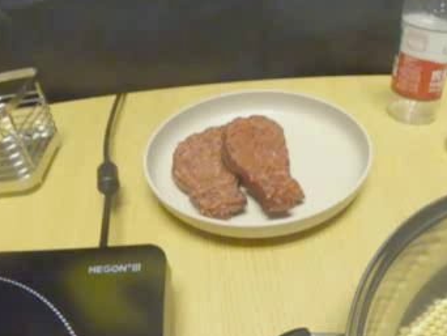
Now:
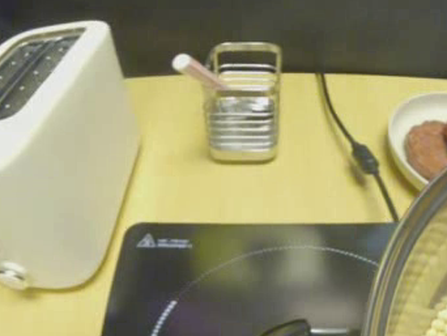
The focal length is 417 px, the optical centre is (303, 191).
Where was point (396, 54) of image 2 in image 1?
[202, 59]
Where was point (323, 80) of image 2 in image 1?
[122, 100]
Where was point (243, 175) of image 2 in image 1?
[7, 206]
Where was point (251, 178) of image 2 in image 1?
[12, 208]
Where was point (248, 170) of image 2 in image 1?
[13, 201]
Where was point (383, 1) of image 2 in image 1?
[171, 3]
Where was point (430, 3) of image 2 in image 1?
out of view
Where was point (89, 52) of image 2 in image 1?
out of view
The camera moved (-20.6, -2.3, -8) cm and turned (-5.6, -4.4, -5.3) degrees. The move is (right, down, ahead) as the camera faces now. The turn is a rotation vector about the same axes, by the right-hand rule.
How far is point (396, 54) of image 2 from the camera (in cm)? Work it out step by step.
Same point in image 1: (202, 59)
Lens distortion: too large to triangulate
Estimated depth ≈ 56.7 cm
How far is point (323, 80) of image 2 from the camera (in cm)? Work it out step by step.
Same point in image 1: (122, 100)
Lens distortion: too large to triangulate
Estimated depth ≈ 55.7 cm
